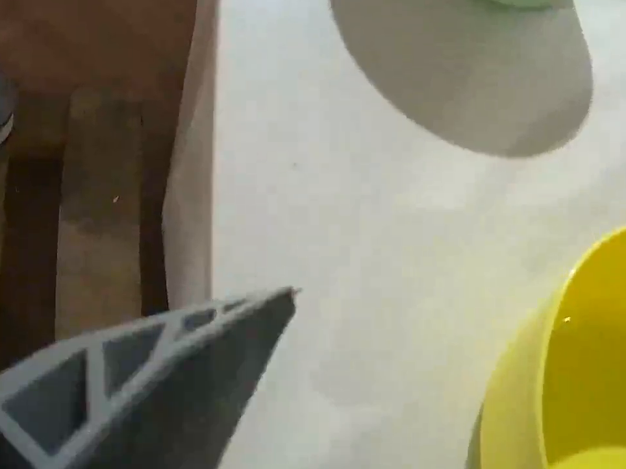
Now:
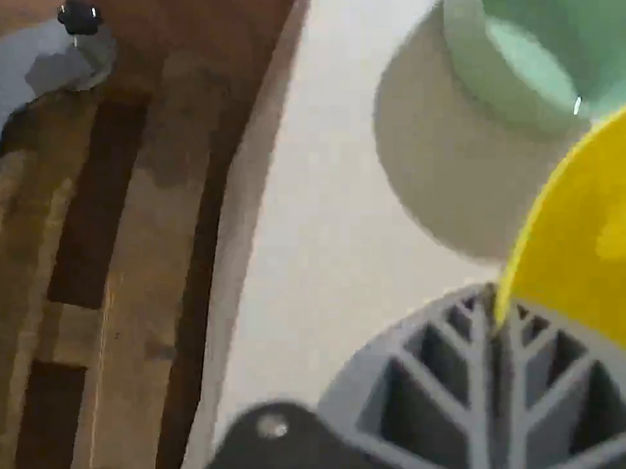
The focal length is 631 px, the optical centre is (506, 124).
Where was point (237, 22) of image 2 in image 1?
[139, 54]
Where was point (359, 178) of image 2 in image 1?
[323, 80]
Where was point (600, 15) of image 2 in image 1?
out of view
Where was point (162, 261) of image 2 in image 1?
[111, 318]
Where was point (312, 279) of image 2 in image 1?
[293, 204]
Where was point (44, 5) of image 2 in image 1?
out of view
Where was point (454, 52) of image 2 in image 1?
out of view
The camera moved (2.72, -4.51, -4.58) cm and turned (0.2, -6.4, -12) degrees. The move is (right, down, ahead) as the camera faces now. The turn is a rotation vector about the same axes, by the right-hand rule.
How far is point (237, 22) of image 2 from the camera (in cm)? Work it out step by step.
Match in image 1: (139, 54)
Lens distortion: too large to triangulate
Estimated depth ≈ 117.0 cm
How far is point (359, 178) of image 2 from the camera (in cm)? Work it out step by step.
Match in image 1: (323, 80)
Lens distortion: small
With the camera's turn undone = (323, 80) rotated by (-0.2, 6.4, 12) degrees = (409, 54)
Disparity in y = 54 - 178 = -124 px
Pixels from centre = 54 - 124 = -70 px
Depth = (focal length × move down - pixels from centre × move ahead) / disparity = (631 × (-4.51) - (-70) × (-4.58)) / (-124) = (-2845.81 - 320.6) / (-124) = -3166.41 / (-124) = 25.5 cm
